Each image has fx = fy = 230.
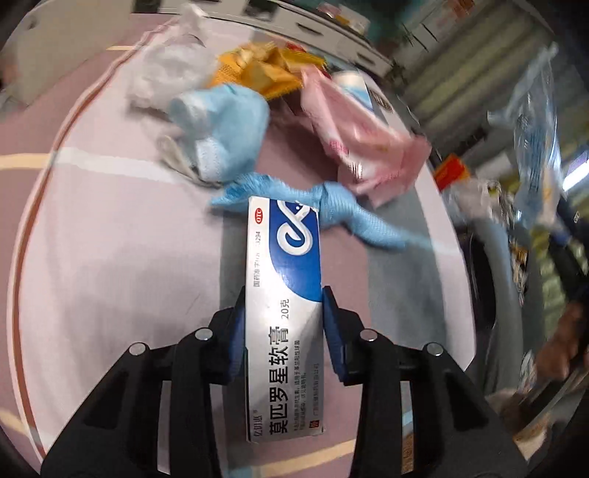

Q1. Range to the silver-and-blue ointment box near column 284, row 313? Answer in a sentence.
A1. Relative to the camera, the silver-and-blue ointment box near column 284, row 313 sits at a depth of 10.2 cm.

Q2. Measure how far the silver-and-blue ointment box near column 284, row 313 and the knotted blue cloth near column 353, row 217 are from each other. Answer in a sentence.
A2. The 3D distance between the silver-and-blue ointment box near column 284, row 313 and the knotted blue cloth near column 353, row 217 comes to 11.4 cm.

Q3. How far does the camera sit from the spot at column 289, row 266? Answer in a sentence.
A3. The estimated depth of the spot at column 289, row 266 from the camera is 11.1 cm.

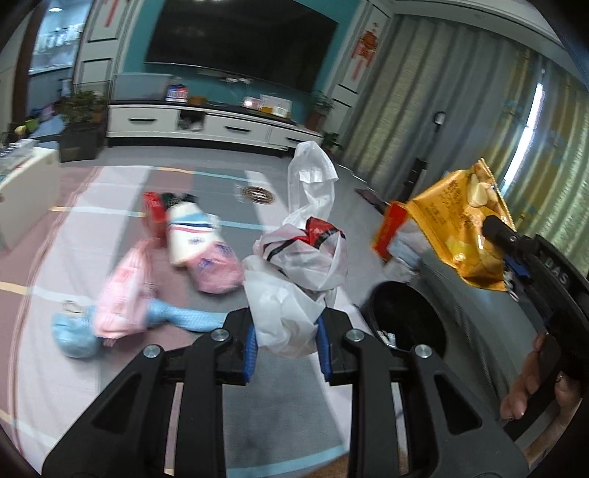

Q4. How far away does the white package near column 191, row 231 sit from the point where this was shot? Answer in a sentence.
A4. The photo places the white package near column 191, row 231 at a depth of 31.9 cm.

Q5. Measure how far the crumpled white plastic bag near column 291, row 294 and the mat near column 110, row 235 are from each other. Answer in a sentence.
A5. The direct distance between the crumpled white plastic bag near column 291, row 294 and the mat near column 110, row 235 works out to 36.8 cm.

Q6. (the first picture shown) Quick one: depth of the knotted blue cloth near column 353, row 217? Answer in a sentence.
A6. The distance from the camera to the knotted blue cloth near column 353, row 217 is 18.4 cm.

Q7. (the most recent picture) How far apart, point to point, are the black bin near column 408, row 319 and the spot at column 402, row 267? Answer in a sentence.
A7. Going straight from the black bin near column 408, row 319 to the spot at column 402, row 267 covers 72.0 cm.

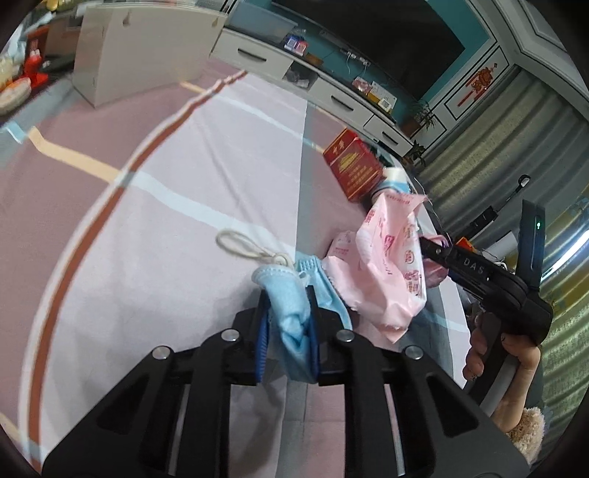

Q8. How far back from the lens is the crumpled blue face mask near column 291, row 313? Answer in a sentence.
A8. Measured from the camera, the crumpled blue face mask near column 291, row 313 is 9.1 cm away.

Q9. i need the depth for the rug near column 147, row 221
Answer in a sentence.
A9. The rug near column 147, row 221 sits 13.1 cm from the camera.

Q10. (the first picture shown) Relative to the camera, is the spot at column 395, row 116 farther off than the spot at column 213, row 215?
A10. Yes.

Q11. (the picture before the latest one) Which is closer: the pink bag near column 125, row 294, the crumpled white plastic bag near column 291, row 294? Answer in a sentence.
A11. Of the pink bag near column 125, row 294 and the crumpled white plastic bag near column 291, row 294, the one in front from the camera's view is the crumpled white plastic bag.

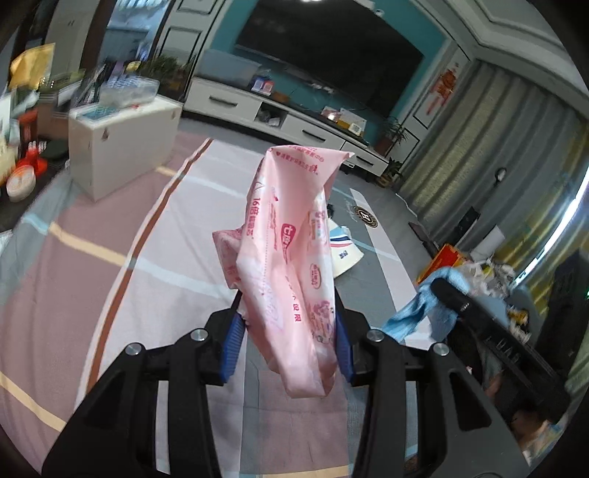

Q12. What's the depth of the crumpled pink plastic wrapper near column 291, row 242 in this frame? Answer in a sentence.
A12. The crumpled pink plastic wrapper near column 291, row 242 sits 10.6 cm from the camera.

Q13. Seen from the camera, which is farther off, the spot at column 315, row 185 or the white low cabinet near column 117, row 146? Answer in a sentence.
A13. Checking the spot at column 315, row 185 against the white low cabinet near column 117, row 146, the farther from the camera turns out to be the white low cabinet near column 117, row 146.

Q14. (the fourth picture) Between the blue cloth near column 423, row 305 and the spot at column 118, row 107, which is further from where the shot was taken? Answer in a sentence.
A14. Of the spot at column 118, row 107 and the blue cloth near column 423, row 305, the one sitting further away is the spot at column 118, row 107.

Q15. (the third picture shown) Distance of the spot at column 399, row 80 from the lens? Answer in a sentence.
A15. The estimated depth of the spot at column 399, row 80 from the camera is 157.7 cm.

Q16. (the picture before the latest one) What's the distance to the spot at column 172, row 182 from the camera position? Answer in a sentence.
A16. Along the camera's viewing axis, the spot at column 172, row 182 is 15.7 cm out.

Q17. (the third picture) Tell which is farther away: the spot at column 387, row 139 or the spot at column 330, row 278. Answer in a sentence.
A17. Of the spot at column 387, row 139 and the spot at column 330, row 278, the camera is farther from the spot at column 387, row 139.

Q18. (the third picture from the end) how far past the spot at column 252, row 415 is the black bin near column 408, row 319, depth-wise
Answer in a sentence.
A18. From the viewpoint, the black bin near column 408, row 319 is farther than the spot at column 252, row 415 by approximately 27.6 cm.

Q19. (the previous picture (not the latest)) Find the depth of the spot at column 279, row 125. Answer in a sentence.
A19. The range from the camera to the spot at column 279, row 125 is 30.0 cm.

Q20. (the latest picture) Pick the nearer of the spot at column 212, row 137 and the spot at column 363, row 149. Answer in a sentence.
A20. Weighing the spot at column 212, row 137 against the spot at column 363, row 149 for camera distance, the nearer is the spot at column 212, row 137.

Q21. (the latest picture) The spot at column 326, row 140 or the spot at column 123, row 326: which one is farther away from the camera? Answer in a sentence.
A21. Seen from the camera, of the spot at column 326, row 140 and the spot at column 123, row 326 the further one is the spot at column 326, row 140.

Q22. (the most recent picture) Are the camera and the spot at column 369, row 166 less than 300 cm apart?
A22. Yes.

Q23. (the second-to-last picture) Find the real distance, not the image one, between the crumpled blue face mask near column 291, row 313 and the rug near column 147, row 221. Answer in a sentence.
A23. The distance separating the crumpled blue face mask near column 291, row 313 and the rug near column 147, row 221 is roughly 11.1 cm.

